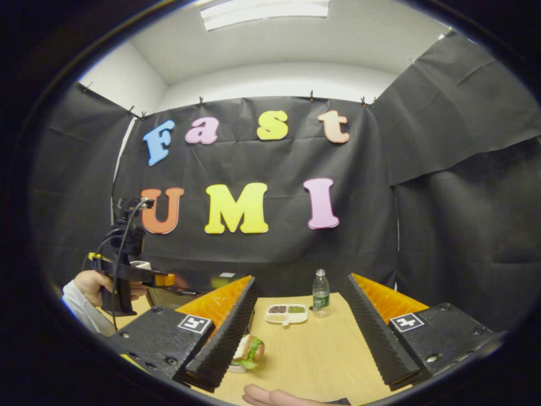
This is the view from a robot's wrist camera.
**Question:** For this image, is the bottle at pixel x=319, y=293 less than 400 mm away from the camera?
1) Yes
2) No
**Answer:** 2) No

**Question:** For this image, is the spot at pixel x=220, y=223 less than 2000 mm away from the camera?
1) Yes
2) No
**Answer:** 1) Yes

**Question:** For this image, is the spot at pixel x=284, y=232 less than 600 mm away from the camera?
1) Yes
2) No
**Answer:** 2) No

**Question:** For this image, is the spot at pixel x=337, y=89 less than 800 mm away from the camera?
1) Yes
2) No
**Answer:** 2) No

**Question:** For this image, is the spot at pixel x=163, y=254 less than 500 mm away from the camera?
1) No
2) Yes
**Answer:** 1) No

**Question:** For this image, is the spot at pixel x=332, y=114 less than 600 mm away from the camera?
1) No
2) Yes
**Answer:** 1) No

